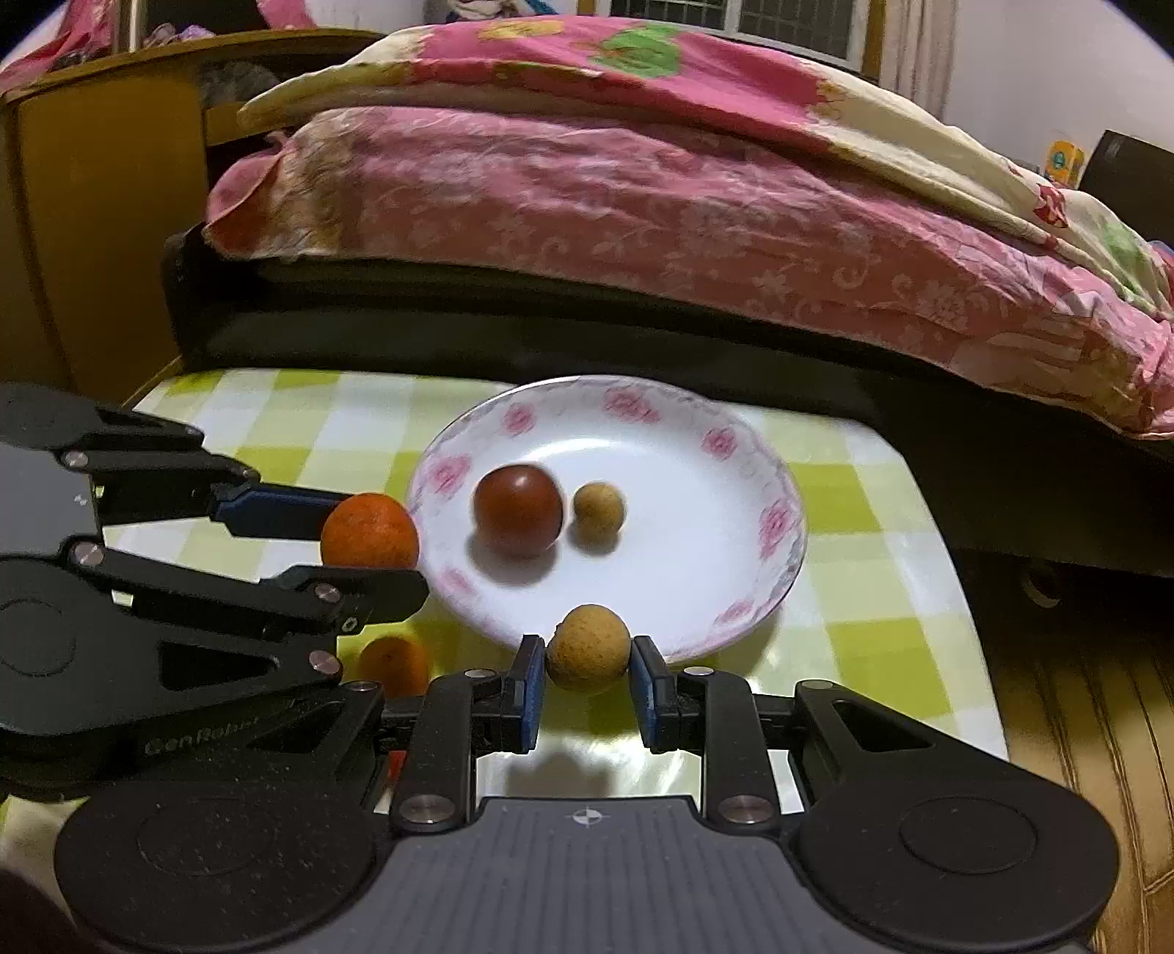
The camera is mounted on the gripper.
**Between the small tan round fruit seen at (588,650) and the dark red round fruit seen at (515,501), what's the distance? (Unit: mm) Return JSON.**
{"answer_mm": 101}

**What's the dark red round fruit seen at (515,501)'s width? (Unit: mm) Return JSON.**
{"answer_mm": 39}

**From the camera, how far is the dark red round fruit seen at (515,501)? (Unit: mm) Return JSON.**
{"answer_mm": 225}

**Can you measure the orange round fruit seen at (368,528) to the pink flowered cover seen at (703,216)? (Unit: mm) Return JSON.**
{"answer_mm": 254}

